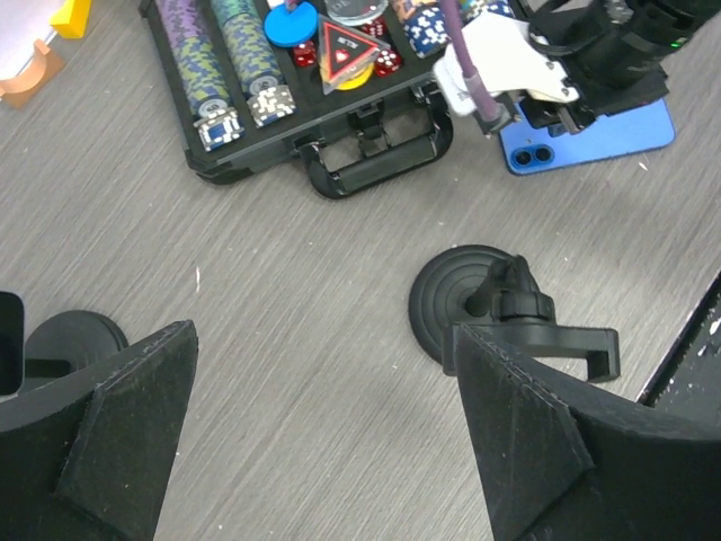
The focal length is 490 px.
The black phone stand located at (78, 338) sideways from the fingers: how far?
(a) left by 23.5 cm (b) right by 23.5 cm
a
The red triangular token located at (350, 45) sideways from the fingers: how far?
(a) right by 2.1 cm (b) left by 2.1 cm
a
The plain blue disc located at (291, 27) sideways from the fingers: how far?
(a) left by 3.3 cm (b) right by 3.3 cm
a
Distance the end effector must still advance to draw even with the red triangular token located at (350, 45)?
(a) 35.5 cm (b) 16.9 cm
a
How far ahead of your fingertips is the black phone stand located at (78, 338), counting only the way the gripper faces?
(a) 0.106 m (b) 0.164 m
b
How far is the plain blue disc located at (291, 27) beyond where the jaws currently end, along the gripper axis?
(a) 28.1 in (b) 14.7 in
b
